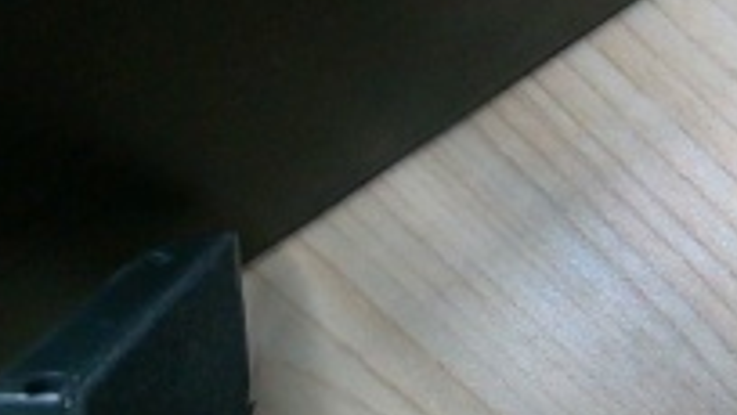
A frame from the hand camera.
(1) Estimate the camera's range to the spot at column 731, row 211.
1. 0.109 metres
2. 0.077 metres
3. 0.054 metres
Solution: 1
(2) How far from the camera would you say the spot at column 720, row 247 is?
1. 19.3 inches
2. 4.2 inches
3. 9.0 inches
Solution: 2
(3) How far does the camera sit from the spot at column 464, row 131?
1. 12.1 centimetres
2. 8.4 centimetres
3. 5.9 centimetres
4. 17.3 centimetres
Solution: 1
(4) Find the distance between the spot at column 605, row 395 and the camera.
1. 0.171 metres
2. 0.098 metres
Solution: 2
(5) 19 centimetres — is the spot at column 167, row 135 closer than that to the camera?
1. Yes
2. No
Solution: 1
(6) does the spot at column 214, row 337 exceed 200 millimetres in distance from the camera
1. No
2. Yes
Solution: 1
